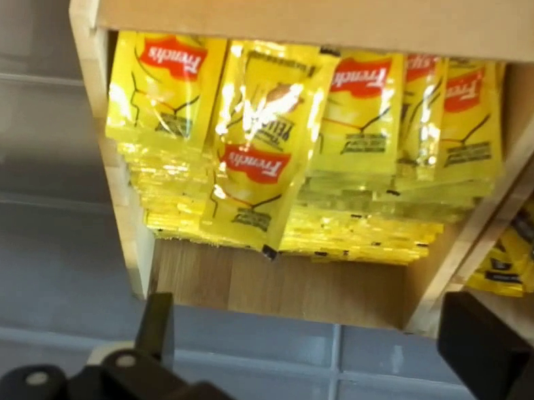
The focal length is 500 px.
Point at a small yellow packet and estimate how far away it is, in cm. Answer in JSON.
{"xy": [165, 64], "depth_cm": 18.1}
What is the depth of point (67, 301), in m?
0.368
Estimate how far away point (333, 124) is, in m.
0.187
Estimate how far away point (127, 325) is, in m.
0.362
